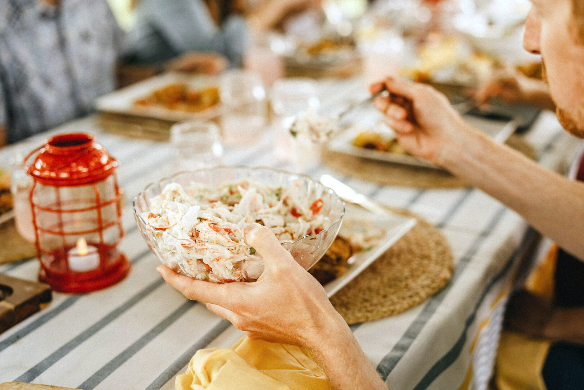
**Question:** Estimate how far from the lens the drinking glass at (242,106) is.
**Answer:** Around 127.8 centimeters

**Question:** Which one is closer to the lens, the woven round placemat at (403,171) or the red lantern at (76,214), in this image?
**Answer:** The red lantern

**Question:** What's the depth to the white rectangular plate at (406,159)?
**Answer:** Around 112.0 centimeters

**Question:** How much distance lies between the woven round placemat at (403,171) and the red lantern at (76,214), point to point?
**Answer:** Around 51.0 centimeters

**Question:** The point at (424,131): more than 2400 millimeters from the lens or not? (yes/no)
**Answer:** No

